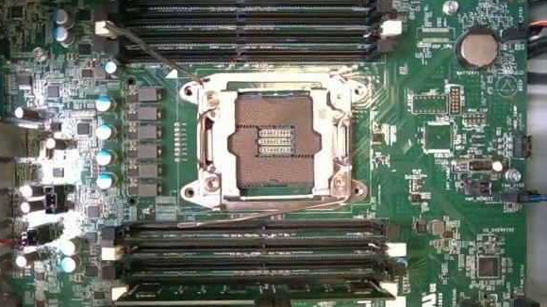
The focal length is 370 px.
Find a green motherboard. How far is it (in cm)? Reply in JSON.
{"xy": [433, 88], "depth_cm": 20.8}
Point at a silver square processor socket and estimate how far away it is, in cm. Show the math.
Location: (272, 140)
Edges: (197, 141), (351, 141)
Apparent size = 351 - 197 = 154 px
True size ≈ 8.4 cm
Depth = focal length × true size / apparent size = 370 × 8.4 / 154 = 20.2 cm
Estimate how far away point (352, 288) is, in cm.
19.2
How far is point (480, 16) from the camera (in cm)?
20.7
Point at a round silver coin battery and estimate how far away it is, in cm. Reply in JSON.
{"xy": [475, 49], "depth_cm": 20.3}
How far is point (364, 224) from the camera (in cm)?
20.3
